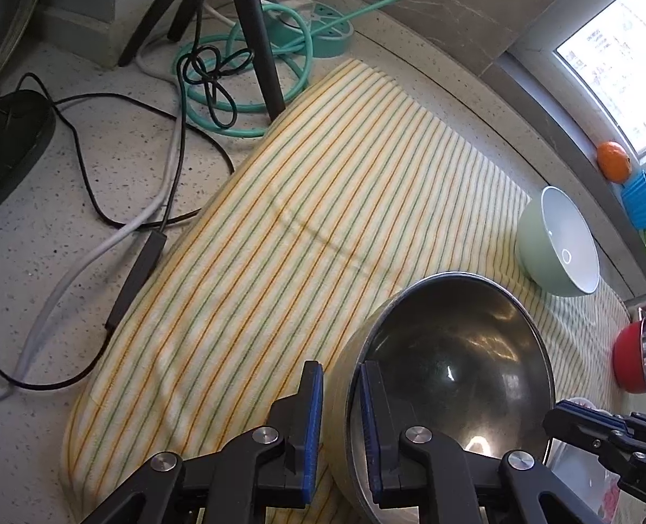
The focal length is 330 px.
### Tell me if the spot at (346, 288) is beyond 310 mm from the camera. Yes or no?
no

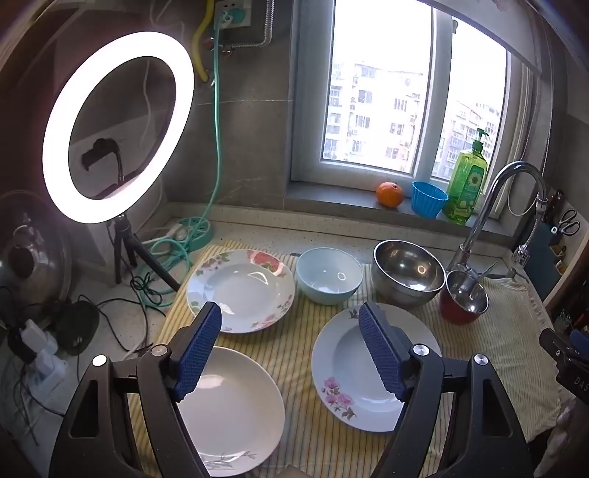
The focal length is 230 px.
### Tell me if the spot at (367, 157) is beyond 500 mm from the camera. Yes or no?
yes

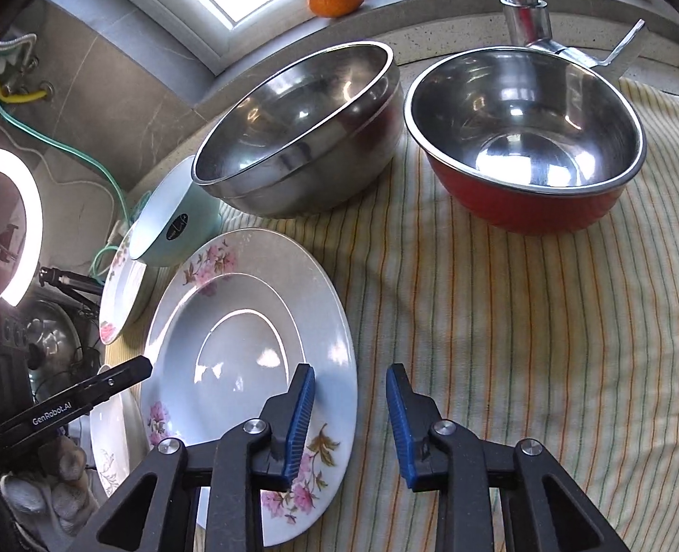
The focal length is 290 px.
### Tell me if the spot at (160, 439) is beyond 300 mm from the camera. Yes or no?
no

